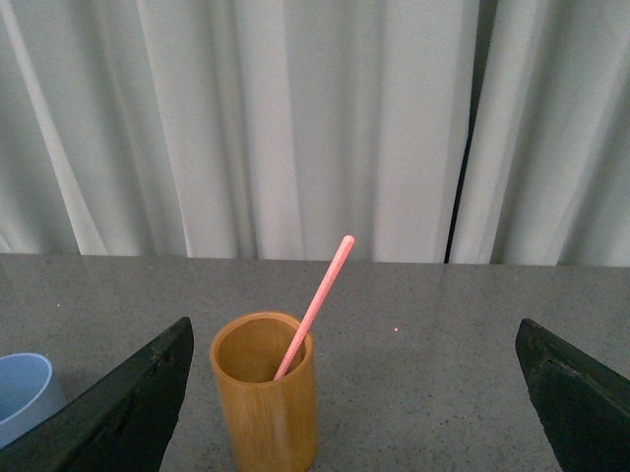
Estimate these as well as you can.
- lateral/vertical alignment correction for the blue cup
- 9.0 inches to the left; 7.6 inches down.
